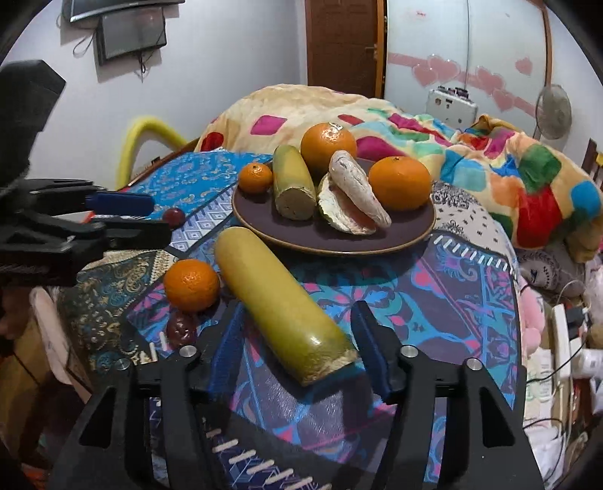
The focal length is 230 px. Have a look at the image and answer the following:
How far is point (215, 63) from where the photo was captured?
1.183 metres

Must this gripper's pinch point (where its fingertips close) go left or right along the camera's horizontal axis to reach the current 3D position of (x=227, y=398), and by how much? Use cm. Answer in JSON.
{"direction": "left", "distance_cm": 3.7}

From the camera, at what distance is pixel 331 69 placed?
2.012 metres

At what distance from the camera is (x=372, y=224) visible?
0.179 metres

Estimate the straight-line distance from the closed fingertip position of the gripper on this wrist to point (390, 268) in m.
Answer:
0.084

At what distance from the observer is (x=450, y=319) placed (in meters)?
0.130

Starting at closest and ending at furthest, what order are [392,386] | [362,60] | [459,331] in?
[392,386]
[459,331]
[362,60]

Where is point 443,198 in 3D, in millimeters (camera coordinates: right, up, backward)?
(175, 60, -230)

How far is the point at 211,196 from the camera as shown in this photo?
25.9 cm

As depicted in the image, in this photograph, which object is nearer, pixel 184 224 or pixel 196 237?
pixel 196 237

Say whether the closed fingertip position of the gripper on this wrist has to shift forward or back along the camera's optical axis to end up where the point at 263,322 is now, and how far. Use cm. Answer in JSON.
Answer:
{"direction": "back", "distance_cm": 1.9}

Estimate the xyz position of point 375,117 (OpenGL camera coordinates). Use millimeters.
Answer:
(273, 451, -665)

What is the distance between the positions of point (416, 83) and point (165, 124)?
1862mm

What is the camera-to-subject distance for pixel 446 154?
416mm

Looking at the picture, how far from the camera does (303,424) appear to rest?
0.300 feet

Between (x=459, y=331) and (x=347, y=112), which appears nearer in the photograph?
(x=459, y=331)

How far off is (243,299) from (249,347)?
0.030 m

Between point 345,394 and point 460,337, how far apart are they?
8.7 cm

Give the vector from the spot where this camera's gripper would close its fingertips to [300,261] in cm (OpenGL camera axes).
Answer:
(0.3, 2.8, -4.4)

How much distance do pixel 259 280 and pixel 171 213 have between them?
0.148 metres

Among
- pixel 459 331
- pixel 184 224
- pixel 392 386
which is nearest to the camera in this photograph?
pixel 392 386

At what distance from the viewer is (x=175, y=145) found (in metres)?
1.215

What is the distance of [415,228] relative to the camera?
174mm

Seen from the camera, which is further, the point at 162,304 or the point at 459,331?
the point at 162,304

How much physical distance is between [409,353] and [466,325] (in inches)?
3.84

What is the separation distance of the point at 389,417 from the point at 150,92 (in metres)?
1.530

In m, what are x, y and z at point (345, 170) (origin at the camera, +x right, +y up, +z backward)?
(0.040, 0.063, -0.177)
